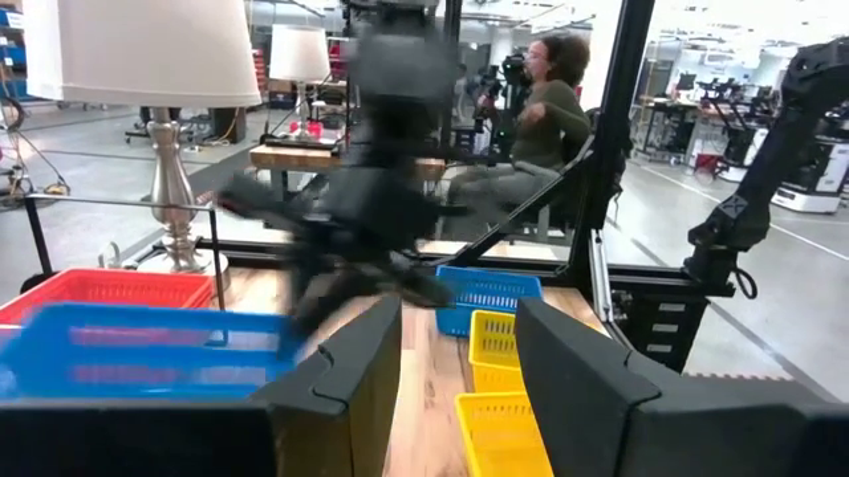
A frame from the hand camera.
Q1. State the lateral offset of the yellow basket at column 502, row 441 with respect to the gripper tips. [cm]
A1. right 6.2

Q2. How far back from the lens is the yellow basket at column 502, row 441 in cm?
A2. 42.0

Q3. Measure how far the yellow basket at column 502, row 441 sits above or below the gripper's centerline in the wrist view. [cm]
A3. down 27.2

